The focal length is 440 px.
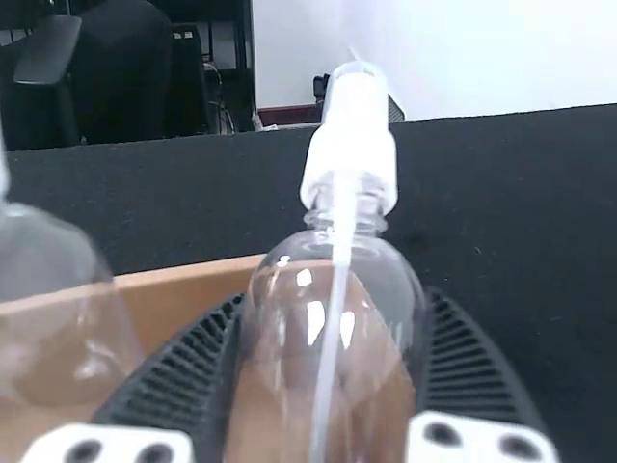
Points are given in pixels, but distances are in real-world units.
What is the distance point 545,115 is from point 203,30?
4.565 feet

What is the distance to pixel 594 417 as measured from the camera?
16.0 centimetres

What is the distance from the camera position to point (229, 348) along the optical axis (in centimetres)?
10.8

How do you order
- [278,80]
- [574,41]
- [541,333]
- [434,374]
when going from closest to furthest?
[434,374] < [541,333] < [574,41] < [278,80]

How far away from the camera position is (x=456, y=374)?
0.10m

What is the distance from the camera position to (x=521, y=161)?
0.890 ft

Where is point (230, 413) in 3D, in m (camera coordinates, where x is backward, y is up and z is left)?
(-0.106, -0.045, 0.017)

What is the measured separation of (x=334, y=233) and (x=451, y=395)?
4.4 cm

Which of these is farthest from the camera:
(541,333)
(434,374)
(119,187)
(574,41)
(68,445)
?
(574,41)

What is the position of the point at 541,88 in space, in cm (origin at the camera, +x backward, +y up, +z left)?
(-64.4, 20.3, -34.9)

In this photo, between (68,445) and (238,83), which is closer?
(68,445)

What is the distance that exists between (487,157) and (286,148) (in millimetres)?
125

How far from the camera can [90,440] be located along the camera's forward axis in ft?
0.25

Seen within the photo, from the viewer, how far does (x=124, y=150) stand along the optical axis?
266mm

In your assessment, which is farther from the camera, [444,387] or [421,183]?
[421,183]

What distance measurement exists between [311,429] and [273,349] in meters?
0.02

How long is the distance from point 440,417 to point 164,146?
0.775ft

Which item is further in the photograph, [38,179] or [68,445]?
[38,179]

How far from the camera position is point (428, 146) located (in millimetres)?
282

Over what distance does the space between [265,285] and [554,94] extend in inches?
25.92

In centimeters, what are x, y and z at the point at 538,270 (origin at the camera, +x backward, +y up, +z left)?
(-21.0, -2.1, -11.2)

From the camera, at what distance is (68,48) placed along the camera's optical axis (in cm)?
72.3

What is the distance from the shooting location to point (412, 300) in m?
0.12
